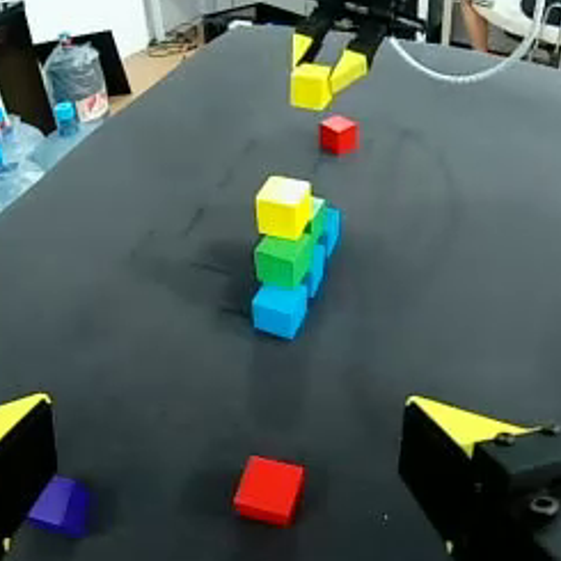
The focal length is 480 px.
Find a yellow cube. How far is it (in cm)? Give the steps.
Location: (282, 204)
Edges: (283, 177), (283, 236)
Size in the image = 236 - 177 = 59 px
Physical size ≈ 4.2 cm
Depth = focal length * physical size / size in the image = 480 * 4.2 / 59 = 34.2 cm
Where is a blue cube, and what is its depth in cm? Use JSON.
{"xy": [278, 310], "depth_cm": 32.6}
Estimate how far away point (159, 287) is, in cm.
39.4
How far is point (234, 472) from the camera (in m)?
0.267
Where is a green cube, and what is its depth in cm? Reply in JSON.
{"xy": [282, 262], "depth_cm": 32.4}
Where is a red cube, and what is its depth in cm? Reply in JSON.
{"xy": [266, 493], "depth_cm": 22.8}
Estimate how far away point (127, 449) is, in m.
0.283
